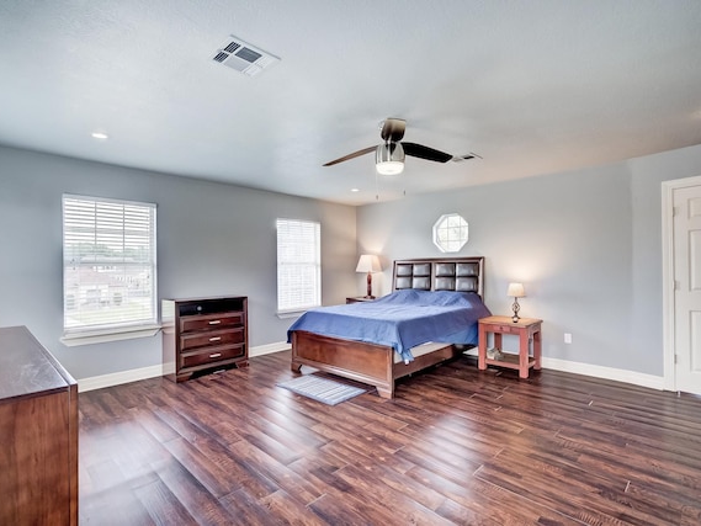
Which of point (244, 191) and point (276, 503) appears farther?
point (244, 191)

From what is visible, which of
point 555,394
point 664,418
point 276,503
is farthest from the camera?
point 555,394

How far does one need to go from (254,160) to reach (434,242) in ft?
10.3

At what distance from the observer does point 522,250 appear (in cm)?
498

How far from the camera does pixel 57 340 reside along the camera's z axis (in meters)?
3.78

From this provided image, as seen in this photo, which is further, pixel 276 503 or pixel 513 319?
pixel 513 319

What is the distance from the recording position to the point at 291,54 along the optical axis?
207 centimetres

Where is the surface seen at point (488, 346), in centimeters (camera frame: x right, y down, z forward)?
(190, 116, 512)

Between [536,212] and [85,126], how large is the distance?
16.4 feet

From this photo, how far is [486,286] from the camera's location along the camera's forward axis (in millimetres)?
5329

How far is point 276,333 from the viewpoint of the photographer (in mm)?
5764

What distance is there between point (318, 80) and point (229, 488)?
2.57 meters

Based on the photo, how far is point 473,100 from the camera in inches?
104

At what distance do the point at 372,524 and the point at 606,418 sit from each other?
2.44m

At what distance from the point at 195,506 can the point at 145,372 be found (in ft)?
9.30

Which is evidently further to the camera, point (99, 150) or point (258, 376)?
point (258, 376)

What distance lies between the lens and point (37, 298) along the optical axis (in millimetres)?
3679

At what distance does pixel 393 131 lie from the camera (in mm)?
2938

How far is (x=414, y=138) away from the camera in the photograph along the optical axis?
339cm

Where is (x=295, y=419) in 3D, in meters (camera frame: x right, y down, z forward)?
(-0.48, 1.35, 3.18)

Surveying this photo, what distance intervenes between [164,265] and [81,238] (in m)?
0.90

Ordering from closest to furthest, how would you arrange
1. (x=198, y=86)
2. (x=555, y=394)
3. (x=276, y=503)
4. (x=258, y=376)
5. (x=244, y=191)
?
1. (x=276, y=503)
2. (x=198, y=86)
3. (x=555, y=394)
4. (x=258, y=376)
5. (x=244, y=191)

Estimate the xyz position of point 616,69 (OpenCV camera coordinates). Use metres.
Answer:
(1.61, -1.17, 2.26)
